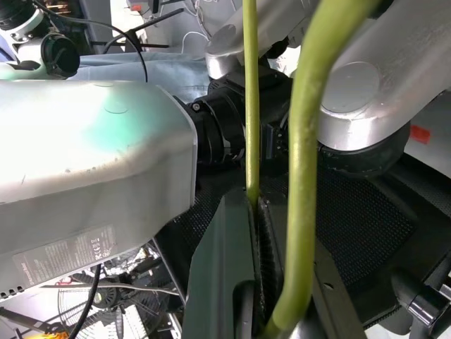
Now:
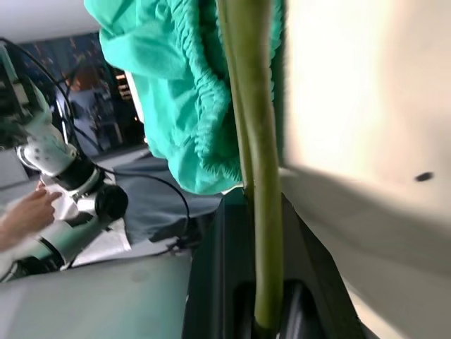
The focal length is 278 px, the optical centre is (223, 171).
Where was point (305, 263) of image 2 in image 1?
on the gripper
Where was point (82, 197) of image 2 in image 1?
[24, 40]
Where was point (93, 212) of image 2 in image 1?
[39, 61]
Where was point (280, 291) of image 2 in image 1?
on the gripper
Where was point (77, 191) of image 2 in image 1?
[17, 29]
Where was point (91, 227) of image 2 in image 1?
[38, 74]
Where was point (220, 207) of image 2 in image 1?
on the gripper
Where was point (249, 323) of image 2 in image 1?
on the gripper
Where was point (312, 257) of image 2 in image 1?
on the gripper
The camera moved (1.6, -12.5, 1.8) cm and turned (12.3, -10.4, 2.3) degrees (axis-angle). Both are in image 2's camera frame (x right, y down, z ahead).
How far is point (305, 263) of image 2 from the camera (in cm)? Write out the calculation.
Same point in image 1: it moves with the camera, so can't triangulate
Depth by eye: about 6.2 cm
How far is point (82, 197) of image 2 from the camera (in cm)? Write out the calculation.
Same point in image 1: (24, 40)
Lens distortion: too large to triangulate
Depth by eye: about 44.1 cm
